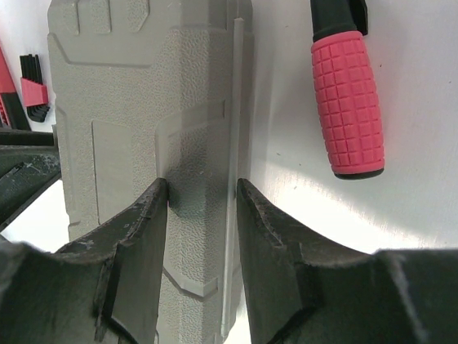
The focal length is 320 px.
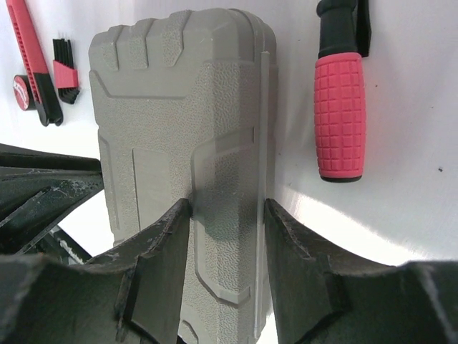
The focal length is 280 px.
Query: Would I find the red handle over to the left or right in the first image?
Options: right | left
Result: right
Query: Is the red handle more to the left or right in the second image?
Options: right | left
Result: right
